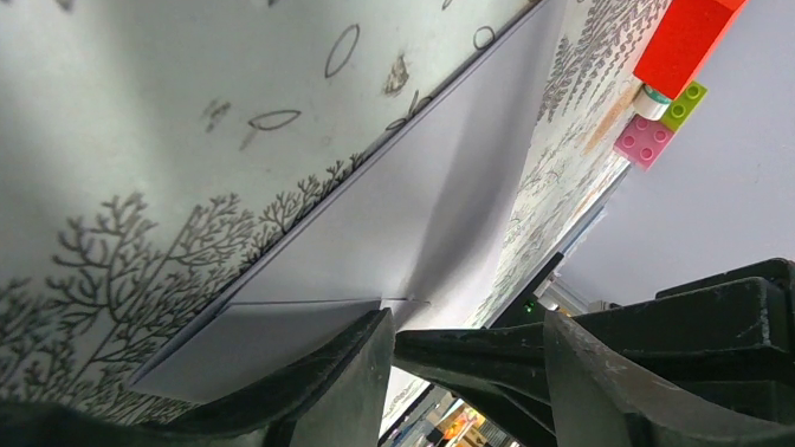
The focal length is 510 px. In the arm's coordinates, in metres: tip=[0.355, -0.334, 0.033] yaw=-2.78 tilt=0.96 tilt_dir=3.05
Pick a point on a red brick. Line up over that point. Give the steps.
Red brick: pixel (690, 25)
Spot straight below the gripper: (406, 275)
Gap right in the picture ≈ 0.167 m
Gap up in the picture ≈ -0.028 m (as if seen from straight overhead; perspective puts the point's pixel above the landing spot)
Picture right, in the arm's axes = (cos(yaw), sin(yaw)) = (cos(-2.78), sin(-2.78)) = (-0.935, -0.354)
Picture up, in the arm's axes = (-sin(yaw), cos(yaw)) = (0.354, -0.935)
Move = gap right × picture right + gap up × picture up = 0.167 × (-0.935, -0.354) + (-0.028) × (0.354, -0.935) = (-0.166, -0.033) m
Target = tip + move = (0.355, -0.334) + (-0.166, -0.033) = (0.189, -0.367) m
Length of the move = √((-0.166)² + (-0.033)²) = 0.169 m
Lined up already (within 0.02 m)? 0.169 ≥ 0.02, so no
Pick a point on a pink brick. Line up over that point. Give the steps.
Pink brick: pixel (644, 142)
Spot straight below the gripper: (406, 275)
Gap right in the picture ≈ 0.217 m
Gap up in the picture ≈ -0.184 m (as if seen from straight overhead; perspective puts the point's pixel above the landing spot)
Picture right, in the arm's axes = (cos(yaw), sin(yaw)) = (cos(-2.78), sin(-2.78)) = (-0.935, -0.354)
Picture up, in the arm's axes = (-sin(yaw), cos(yaw)) = (0.354, -0.935)
Move = gap right × picture right + gap up × picture up = 0.217 × (-0.935, -0.354) + (-0.184) × (0.354, -0.935) = (-0.268, 0.095) m
Target = tip + move = (0.355, -0.334) + (-0.268, 0.095) = (0.087, -0.239) m
Length of the move = √((-0.268)² + 0.095²) = 0.284 m
Lined up already (within 0.02 m)? 0.284 ≥ 0.02, so no
